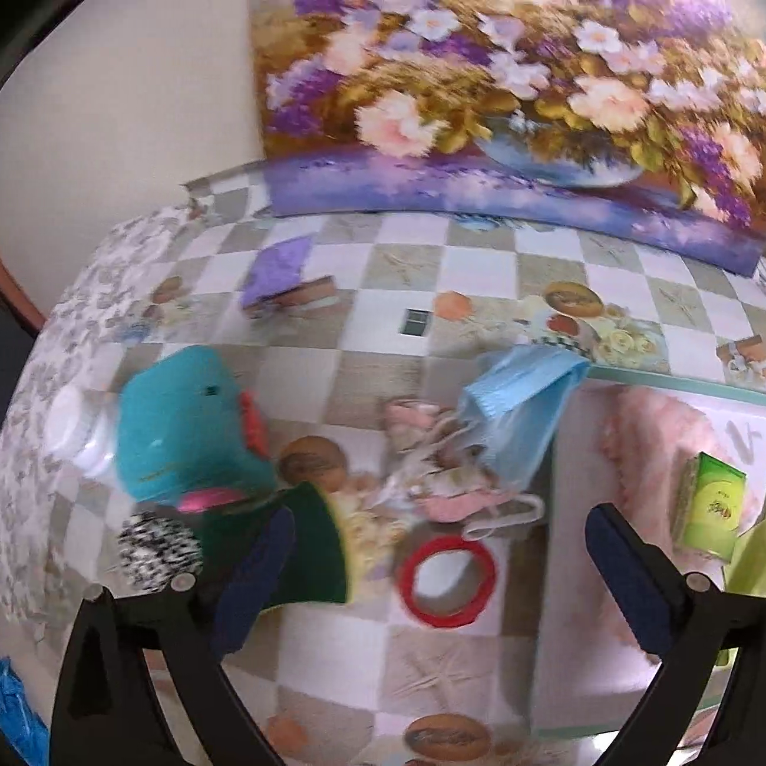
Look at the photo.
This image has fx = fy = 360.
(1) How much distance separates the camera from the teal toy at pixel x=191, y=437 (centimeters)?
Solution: 15 centimeters.
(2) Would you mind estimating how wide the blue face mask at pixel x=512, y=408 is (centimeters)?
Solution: Just about 5 centimeters.
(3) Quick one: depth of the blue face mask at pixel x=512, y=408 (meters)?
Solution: Estimated at 0.18 meters.
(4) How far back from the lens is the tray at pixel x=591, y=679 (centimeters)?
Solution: That's 16 centimeters.
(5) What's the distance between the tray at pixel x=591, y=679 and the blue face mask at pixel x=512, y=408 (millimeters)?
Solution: Estimated: 178 millimeters.
